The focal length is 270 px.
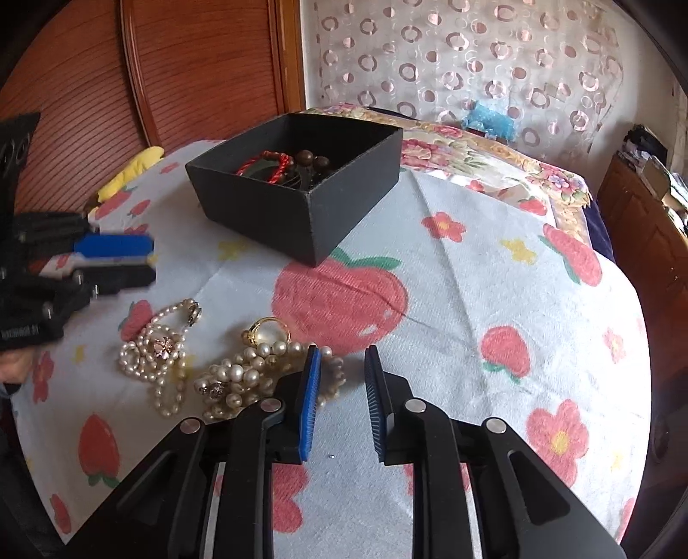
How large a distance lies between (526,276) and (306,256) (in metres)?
0.15

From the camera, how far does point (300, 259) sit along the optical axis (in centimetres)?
16.9

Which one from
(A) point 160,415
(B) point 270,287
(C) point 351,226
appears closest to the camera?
(A) point 160,415

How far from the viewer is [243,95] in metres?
0.86

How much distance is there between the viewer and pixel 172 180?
27.2 centimetres

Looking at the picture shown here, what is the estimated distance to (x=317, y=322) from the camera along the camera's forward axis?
14.4 centimetres

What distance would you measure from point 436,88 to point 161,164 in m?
1.87

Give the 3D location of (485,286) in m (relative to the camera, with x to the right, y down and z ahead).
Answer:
(0.093, -0.002, 0.155)

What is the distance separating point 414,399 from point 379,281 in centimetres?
9.0

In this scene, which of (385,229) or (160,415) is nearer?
(160,415)

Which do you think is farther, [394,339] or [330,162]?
[330,162]

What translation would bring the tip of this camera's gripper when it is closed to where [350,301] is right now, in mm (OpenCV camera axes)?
(3, -30, 22)

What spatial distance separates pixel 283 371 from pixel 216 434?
0.177 ft

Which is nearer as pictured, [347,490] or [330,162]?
[347,490]

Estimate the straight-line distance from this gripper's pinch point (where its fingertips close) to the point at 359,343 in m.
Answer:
0.01

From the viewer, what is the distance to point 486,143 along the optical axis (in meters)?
0.95

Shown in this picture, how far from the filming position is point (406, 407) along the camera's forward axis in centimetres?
7.7

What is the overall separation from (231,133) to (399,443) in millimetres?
1215

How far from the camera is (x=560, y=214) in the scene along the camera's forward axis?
67.8 cm

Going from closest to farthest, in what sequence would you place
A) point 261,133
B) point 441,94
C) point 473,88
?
point 261,133 → point 473,88 → point 441,94

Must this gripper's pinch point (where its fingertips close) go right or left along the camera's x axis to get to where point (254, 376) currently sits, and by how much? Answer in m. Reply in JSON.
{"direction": "left", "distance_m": 0.041}

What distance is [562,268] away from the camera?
0.537 feet

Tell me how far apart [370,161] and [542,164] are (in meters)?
1.25

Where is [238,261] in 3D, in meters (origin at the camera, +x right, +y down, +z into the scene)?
(-0.072, -0.020, 0.174)

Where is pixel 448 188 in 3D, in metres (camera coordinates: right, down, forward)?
(0.101, -0.096, 0.225)

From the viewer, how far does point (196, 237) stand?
7.64 inches

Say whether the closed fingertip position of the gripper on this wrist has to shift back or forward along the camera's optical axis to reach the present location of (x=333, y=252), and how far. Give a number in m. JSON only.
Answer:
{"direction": "forward", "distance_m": 0.047}
